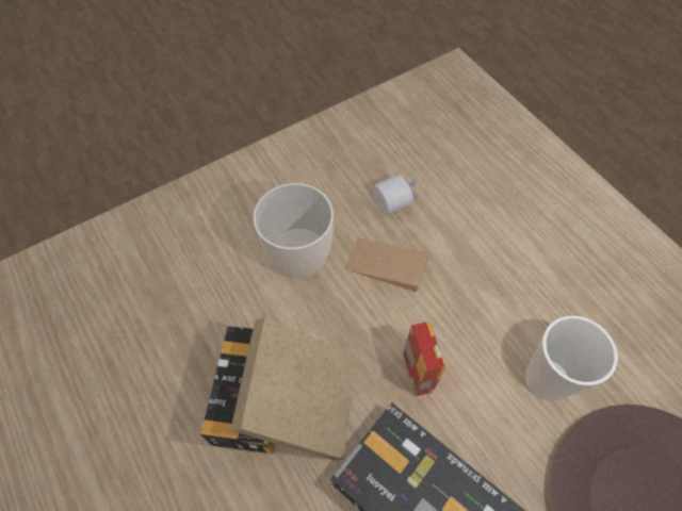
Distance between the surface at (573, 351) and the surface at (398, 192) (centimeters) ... 30.6 centimetres
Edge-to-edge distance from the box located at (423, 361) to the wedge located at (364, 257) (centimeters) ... 8.2 centimetres
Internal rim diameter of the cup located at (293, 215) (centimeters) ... 9.5 centimetres
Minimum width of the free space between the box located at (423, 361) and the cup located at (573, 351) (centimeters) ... 10.5 centimetres
